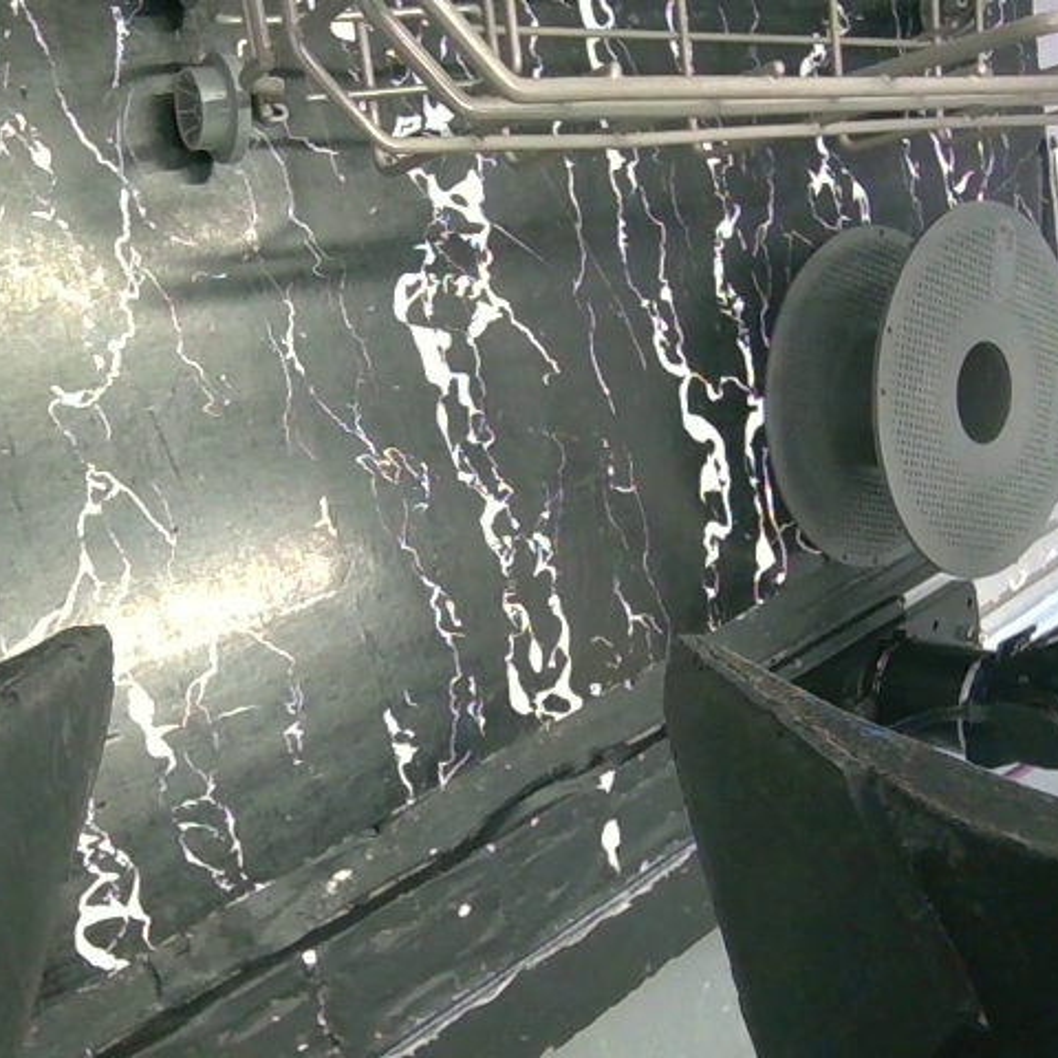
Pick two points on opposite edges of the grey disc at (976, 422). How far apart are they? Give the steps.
True size ~ 19.5 cm
Endpoints: (976, 203), (976, 576)
Size in the image = 576 - 203 = 373 px
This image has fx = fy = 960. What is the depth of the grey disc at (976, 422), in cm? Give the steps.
Depth = focal length * true size / size in the image = 960 * 19.5 / 373 = 50.2 cm
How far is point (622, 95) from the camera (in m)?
0.243
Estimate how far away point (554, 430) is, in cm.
43.9
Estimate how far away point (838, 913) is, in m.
0.091
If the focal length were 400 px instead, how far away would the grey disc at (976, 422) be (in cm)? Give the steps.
Depth = focal length * true size / size in the image = 400 * 19.5 / 373 = 20.9 cm
